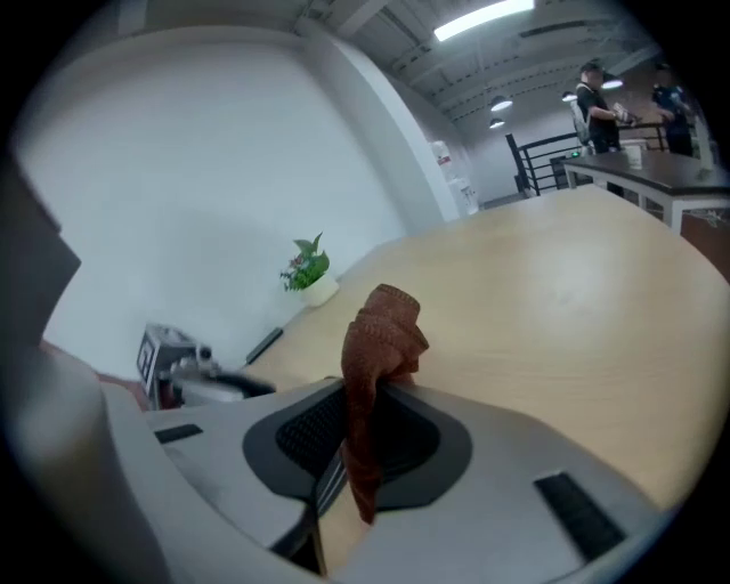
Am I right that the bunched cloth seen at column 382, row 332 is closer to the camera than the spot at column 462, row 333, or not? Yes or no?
Yes.
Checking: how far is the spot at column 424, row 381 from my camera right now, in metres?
0.171 metres.
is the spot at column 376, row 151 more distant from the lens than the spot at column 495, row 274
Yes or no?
Yes.
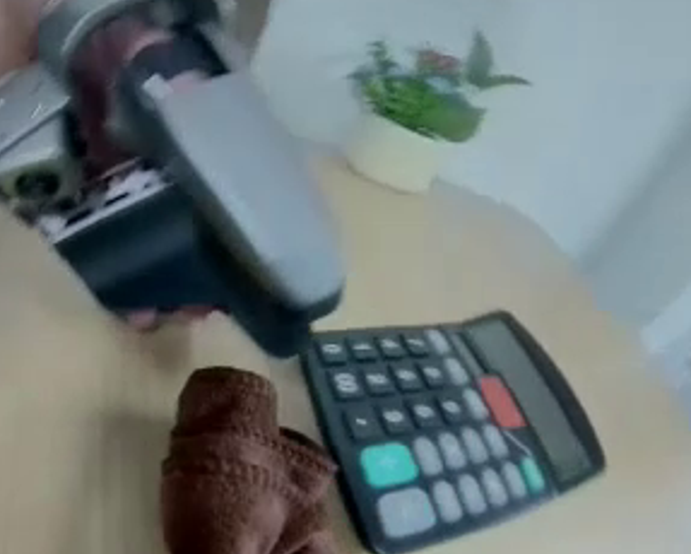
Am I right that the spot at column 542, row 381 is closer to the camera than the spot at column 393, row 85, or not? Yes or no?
Yes.
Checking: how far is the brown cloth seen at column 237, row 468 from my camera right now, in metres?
0.080 metres.
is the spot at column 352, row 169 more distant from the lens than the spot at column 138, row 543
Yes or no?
Yes.
